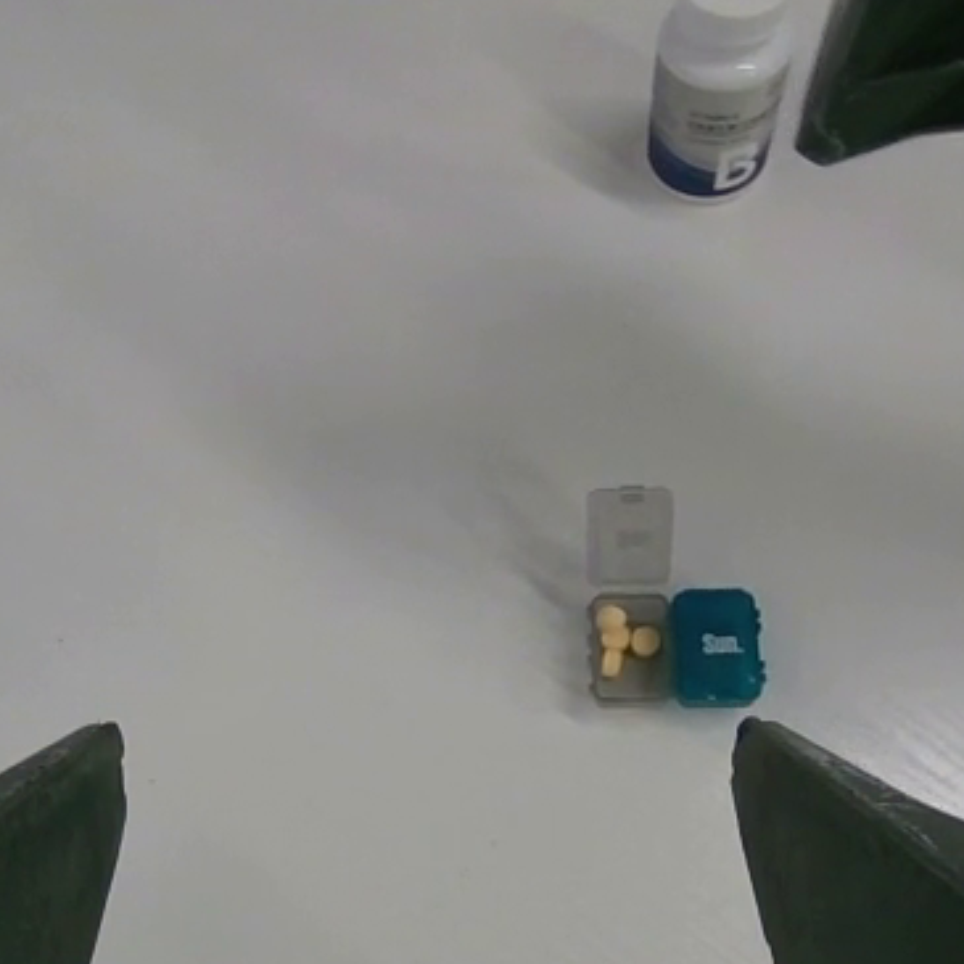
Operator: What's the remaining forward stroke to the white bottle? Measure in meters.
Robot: 0.308 meters
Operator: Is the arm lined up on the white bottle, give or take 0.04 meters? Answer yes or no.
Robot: no
